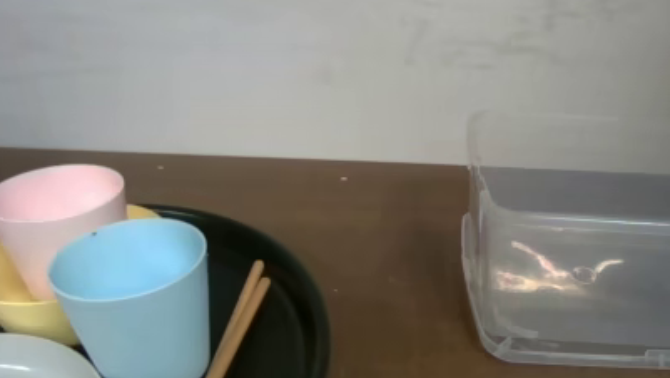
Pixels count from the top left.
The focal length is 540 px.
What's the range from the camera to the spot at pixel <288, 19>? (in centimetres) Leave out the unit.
57.2
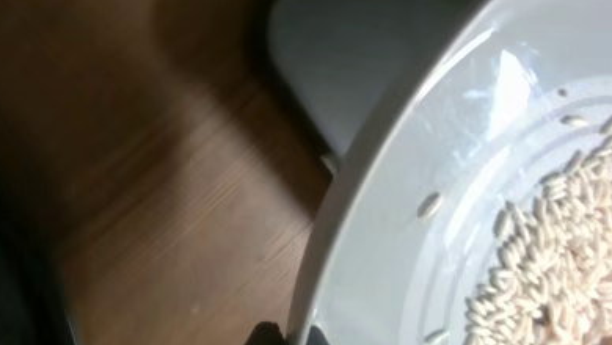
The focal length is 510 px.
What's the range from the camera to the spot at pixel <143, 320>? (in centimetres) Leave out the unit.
24.4
